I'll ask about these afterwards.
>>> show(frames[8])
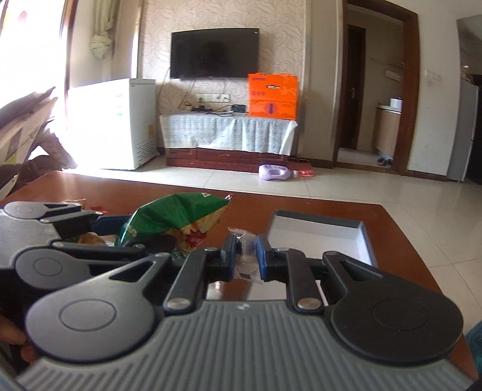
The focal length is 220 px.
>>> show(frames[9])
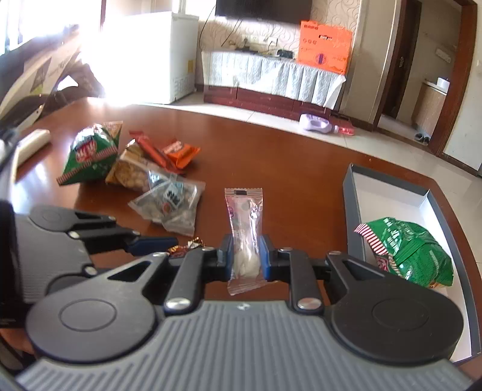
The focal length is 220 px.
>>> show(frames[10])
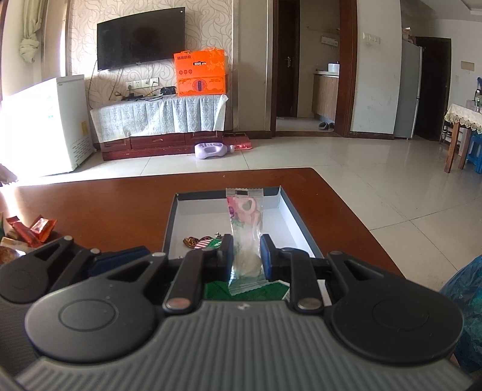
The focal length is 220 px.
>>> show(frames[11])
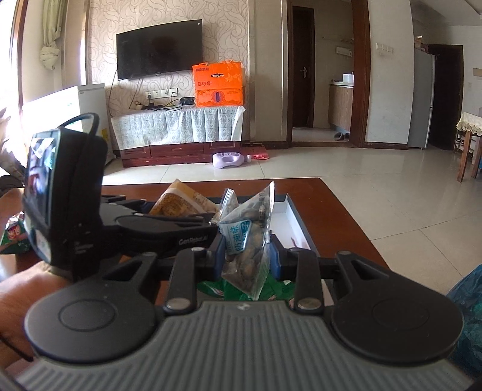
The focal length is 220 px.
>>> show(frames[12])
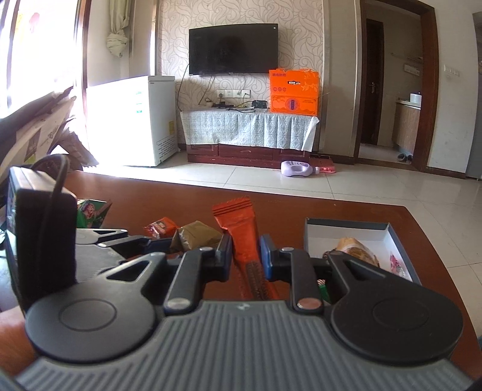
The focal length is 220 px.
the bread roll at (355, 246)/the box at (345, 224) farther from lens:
box
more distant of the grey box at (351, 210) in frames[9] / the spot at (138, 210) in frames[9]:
grey box at (351, 210) in frames[9]
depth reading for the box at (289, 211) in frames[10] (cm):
31
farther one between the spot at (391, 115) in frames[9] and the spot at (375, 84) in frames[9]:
spot at (391, 115) in frames[9]
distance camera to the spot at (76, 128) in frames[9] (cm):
42
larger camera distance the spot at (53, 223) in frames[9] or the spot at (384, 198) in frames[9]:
spot at (384, 198) in frames[9]
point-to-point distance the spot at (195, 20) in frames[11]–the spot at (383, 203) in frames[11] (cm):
231
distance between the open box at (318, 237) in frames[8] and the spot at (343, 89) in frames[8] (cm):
215
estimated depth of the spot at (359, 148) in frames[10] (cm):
218
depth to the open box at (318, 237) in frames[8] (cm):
38
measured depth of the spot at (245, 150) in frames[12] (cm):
203
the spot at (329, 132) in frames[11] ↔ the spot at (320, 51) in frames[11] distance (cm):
143
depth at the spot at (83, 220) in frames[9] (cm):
15
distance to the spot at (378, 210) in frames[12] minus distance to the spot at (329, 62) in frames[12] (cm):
-139
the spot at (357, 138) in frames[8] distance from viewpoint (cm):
339
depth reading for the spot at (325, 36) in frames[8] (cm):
180
